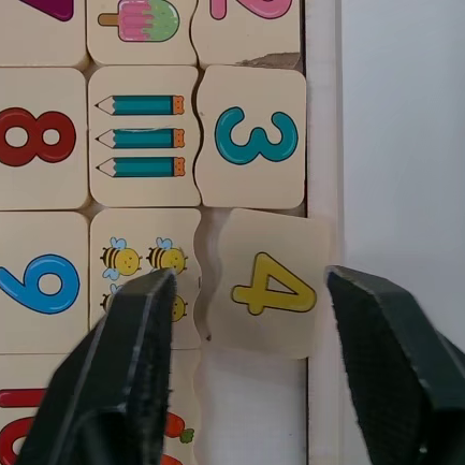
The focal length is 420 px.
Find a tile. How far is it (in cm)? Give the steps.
Position in the image: (143, 120)
Opposite edges: (143, 67), (145, 206)
Size in the image = sqrt((145 - 143)**2 + (206 - 67)**2) = 139 px
Actual size ~ 3.5 cm
Depth = focal length * actual size / size in the image = 420 * 3.5 / 139 = 10.6 cm
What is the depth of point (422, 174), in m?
0.11
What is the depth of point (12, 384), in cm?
10.5
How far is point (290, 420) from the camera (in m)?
0.11
